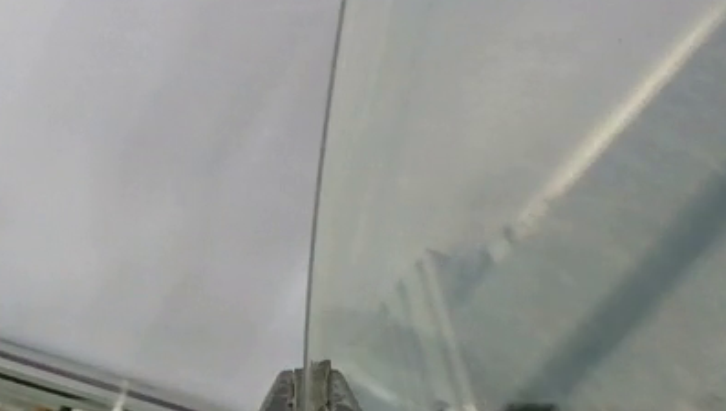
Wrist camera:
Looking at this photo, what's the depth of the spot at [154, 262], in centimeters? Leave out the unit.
70.1

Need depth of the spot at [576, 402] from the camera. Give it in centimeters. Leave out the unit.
51.0

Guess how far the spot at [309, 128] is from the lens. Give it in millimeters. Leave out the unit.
645

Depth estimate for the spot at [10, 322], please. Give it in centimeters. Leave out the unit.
72.0

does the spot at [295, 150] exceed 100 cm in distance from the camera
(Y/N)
N

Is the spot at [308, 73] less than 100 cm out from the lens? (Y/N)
Y

